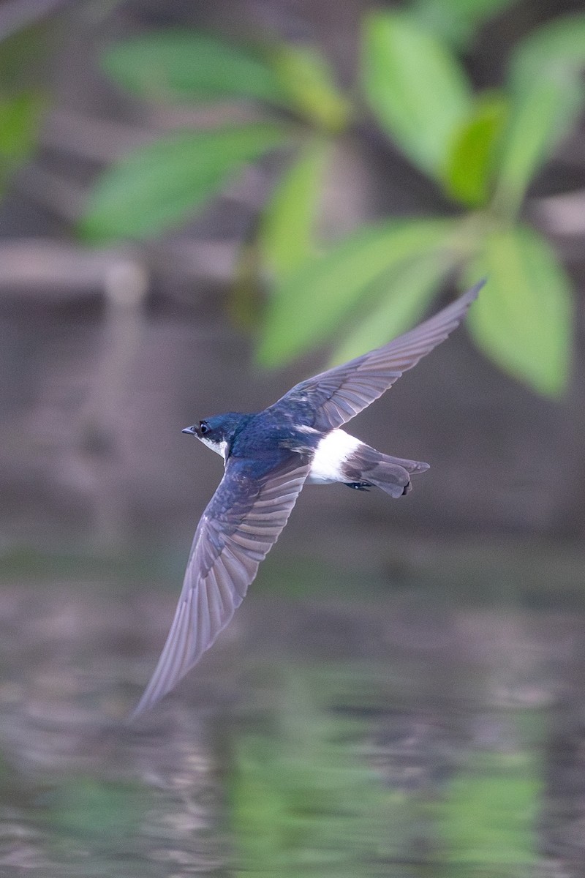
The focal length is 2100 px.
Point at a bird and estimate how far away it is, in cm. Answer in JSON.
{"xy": [281, 477], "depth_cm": 87.1}
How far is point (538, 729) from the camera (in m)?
1.099
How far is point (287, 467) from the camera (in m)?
0.878
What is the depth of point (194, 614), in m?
0.819
